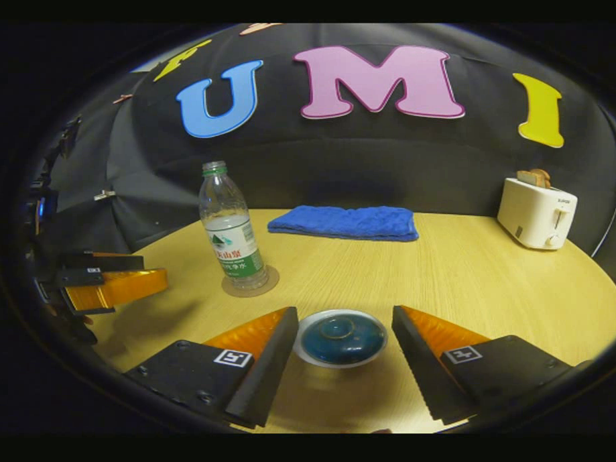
* **which nearer the spot at (362, 281) vs the bottle at (232, 236):** the bottle at (232, 236)
* **measured depth of the teacup at (340, 338):** 5.9 in
* **the teacup at (340, 338) to the spot at (362, 281) straight line:** 7.0 in
* **depth of the spot at (184, 153):** 25.1 in
* **distance from camera to the spot at (462, 156):** 15.6 in
* **sensor-to-spot at (265, 88) distance:** 17.5 in
* **the spot at (431, 235) z-depth:** 16.6 in
